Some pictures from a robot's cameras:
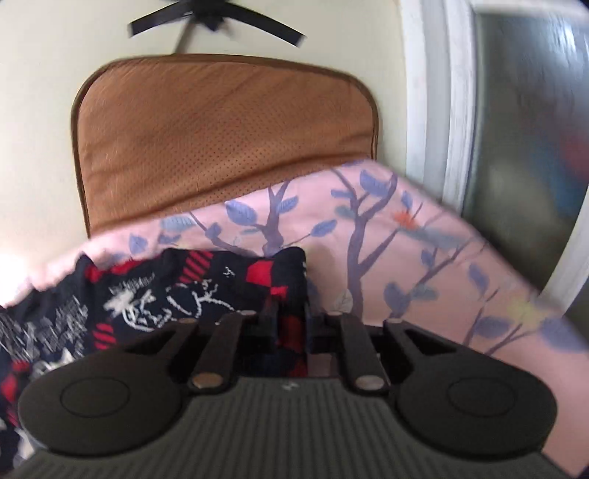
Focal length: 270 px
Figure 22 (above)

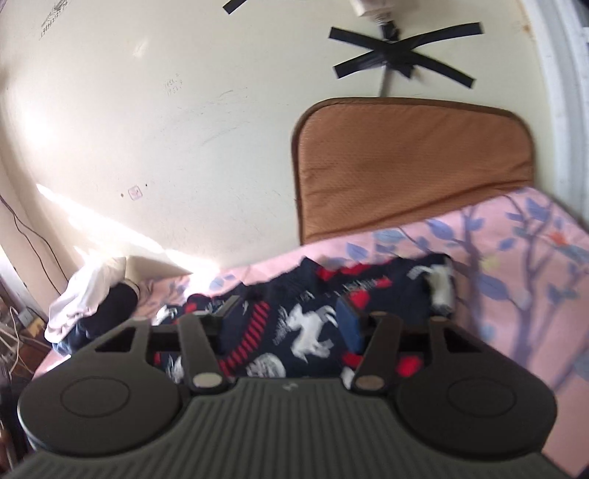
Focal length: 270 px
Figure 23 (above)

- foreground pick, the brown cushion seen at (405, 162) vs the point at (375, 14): the point at (375, 14)
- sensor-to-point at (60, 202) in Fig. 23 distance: 47.6cm
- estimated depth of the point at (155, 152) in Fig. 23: 39.2cm
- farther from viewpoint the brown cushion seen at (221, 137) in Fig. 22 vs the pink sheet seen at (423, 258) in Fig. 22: the brown cushion
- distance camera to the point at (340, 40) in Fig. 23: 27.7cm
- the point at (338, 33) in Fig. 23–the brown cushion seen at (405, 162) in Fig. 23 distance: 19.2cm
